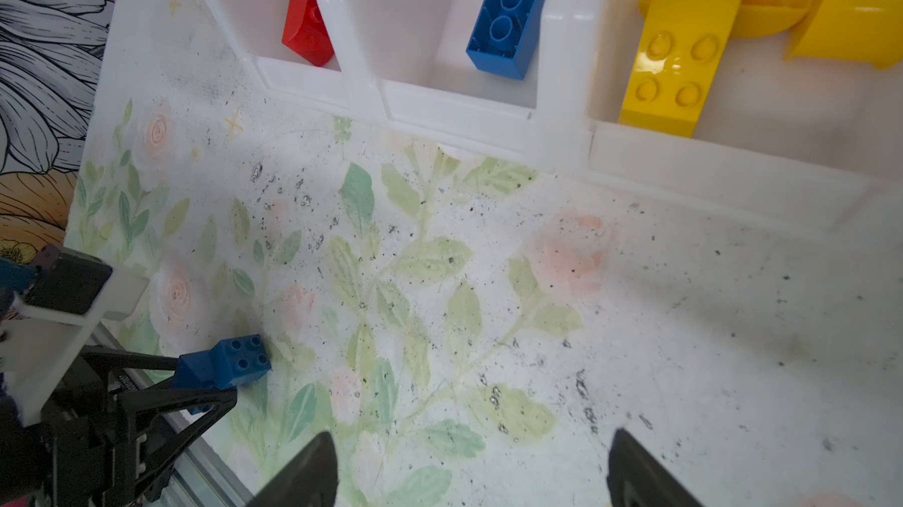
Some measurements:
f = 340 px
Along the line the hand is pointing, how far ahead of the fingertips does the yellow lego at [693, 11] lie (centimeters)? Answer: 9.9
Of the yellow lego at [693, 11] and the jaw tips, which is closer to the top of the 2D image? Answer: The yellow lego at [693, 11].
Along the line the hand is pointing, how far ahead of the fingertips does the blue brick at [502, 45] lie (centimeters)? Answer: 15.6
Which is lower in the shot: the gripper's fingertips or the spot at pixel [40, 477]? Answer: The spot at pixel [40, 477].
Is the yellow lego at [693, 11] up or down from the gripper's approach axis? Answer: up
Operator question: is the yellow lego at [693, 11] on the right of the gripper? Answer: Yes.
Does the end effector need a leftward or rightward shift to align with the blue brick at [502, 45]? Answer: right
